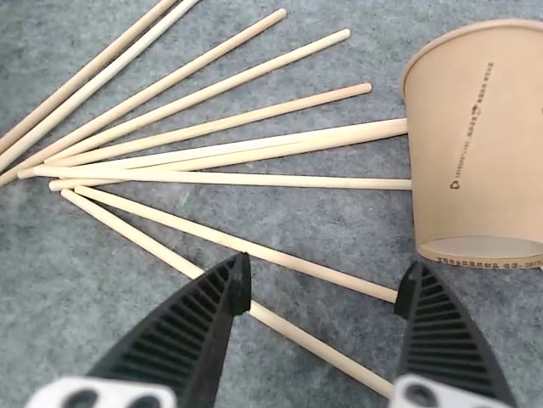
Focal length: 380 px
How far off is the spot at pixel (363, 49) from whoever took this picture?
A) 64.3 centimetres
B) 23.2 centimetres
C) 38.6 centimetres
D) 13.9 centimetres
B)
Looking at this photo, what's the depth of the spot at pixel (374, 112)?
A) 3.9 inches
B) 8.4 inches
B)
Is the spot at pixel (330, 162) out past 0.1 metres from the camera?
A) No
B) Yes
B)
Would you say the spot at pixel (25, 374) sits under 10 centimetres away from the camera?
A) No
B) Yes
A)
